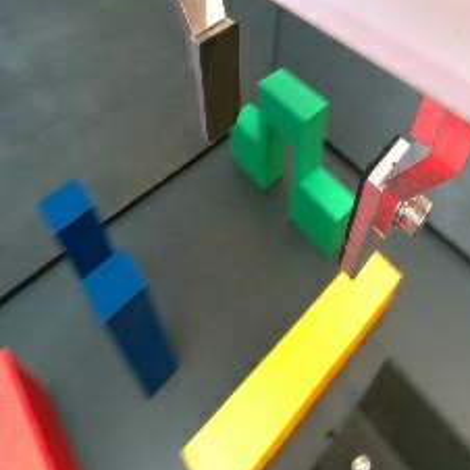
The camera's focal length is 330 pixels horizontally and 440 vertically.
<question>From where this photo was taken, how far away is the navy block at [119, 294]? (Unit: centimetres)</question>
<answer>~19.7 cm</answer>
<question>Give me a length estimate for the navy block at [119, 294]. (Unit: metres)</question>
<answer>~0.097 m</answer>
